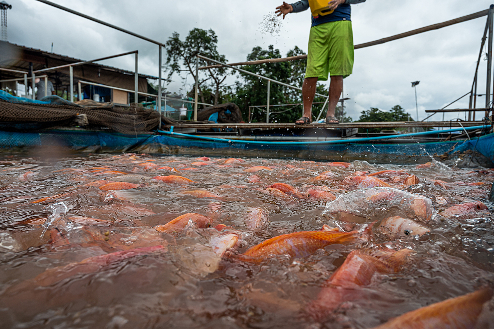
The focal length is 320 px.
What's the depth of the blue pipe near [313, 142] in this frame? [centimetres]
The camera's distance to the blue pipe near [313, 142] comes out to 269cm.
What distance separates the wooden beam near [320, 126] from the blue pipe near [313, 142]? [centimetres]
Straight-line distance, the wooden beam near [320, 126] to the blue pipe near [313, 142]: 17cm.
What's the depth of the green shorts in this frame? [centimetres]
Relative to the camera, the green shorts sit at a depth of 252cm.
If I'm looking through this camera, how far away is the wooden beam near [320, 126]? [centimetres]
The wooden beam near [320, 126] sits 273cm from the camera.
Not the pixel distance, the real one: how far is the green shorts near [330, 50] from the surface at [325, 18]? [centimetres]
The green shorts near [330, 50] and the surface at [325, 18] sit about 24cm from each other.
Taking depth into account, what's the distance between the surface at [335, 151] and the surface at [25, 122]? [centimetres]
From the surface at [335, 151] to the surface at [25, 122] it is 261cm.
